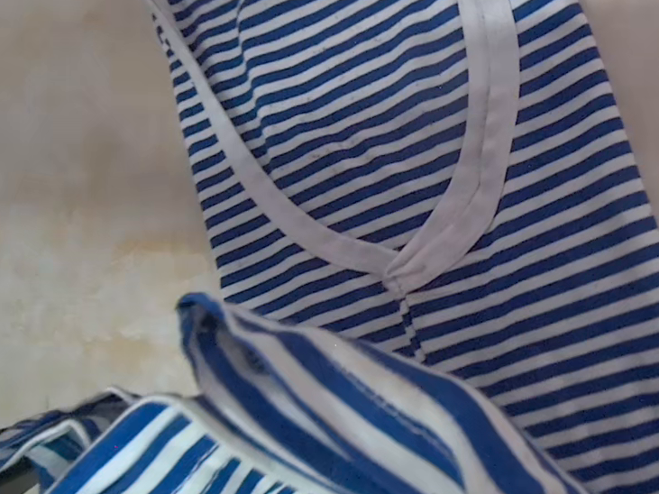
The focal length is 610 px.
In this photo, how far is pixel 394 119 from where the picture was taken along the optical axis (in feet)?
0.887

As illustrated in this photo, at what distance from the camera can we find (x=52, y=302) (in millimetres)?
410

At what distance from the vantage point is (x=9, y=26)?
441mm

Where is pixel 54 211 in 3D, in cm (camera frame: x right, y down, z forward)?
(-15.1, -2.2, 41.0)

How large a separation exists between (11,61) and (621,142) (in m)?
0.384

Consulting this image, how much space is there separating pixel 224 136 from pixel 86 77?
0.115 m

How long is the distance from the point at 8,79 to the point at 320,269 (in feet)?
0.859

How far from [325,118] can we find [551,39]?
0.370 ft

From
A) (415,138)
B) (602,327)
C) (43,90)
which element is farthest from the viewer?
(43,90)

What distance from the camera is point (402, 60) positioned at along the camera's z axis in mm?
268

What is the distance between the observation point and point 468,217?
24.8 cm

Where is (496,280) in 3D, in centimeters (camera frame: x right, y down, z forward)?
(6.8, 1.3, 23.9)

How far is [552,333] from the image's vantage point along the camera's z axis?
22.5 centimetres

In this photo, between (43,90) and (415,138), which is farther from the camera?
(43,90)

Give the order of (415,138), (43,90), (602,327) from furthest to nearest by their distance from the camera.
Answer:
1. (43,90)
2. (415,138)
3. (602,327)

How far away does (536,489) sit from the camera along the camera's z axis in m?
0.093

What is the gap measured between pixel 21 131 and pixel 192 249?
0.520ft

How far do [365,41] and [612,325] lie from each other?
0.529ft

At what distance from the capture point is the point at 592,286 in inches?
8.44

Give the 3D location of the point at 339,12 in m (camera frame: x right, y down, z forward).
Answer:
(0.006, -0.104, 0.288)

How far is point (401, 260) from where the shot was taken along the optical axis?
266mm

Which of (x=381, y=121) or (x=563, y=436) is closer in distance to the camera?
(x=563, y=436)
